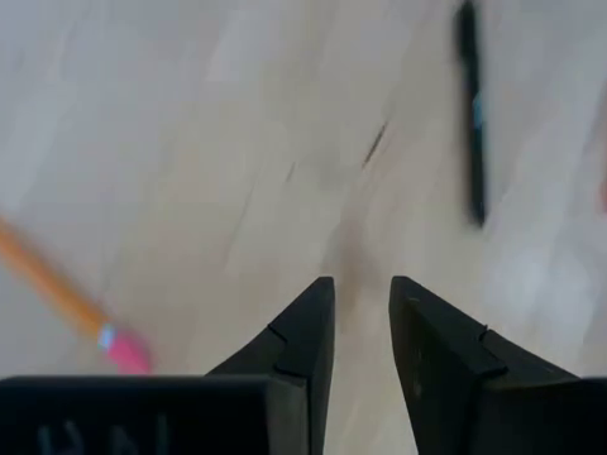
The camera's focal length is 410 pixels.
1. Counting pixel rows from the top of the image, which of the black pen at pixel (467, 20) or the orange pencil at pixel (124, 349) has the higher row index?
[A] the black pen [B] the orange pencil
[B]
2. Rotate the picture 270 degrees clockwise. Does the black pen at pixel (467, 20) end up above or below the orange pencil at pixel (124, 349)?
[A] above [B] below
[A]
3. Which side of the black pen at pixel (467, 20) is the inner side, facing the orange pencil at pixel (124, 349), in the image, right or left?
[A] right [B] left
[B]
